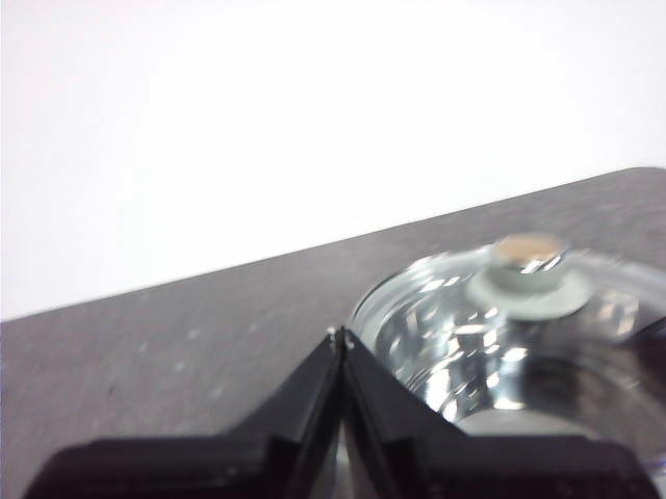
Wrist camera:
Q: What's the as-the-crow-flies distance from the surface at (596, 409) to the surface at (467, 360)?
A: 4 in
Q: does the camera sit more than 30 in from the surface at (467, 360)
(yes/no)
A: No
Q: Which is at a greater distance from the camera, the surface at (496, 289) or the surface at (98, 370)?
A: My answer is the surface at (98, 370).
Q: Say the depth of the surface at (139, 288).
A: That's 31 in.
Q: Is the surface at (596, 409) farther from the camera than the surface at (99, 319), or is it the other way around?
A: The surface at (99, 319) is further away.
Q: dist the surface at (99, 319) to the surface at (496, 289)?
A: Approximately 24 in.
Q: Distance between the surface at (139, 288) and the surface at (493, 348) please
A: Looks like 23 in.
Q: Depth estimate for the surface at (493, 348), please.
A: About 16 in from the camera.
